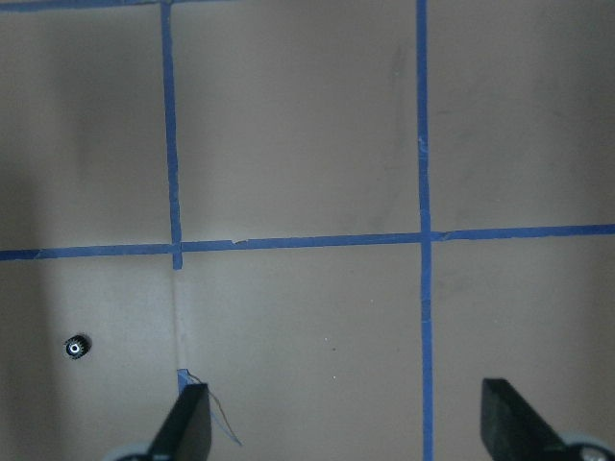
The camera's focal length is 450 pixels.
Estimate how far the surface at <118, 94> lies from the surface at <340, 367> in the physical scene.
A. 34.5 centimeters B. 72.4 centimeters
A. 34.5 centimeters
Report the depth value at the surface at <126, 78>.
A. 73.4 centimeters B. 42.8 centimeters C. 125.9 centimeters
B. 42.8 centimeters
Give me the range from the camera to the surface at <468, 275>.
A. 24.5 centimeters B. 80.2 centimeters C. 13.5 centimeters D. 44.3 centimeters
D. 44.3 centimeters
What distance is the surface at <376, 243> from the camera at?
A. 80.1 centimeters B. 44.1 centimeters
B. 44.1 centimeters
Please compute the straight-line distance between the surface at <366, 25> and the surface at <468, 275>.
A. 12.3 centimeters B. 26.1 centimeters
B. 26.1 centimeters
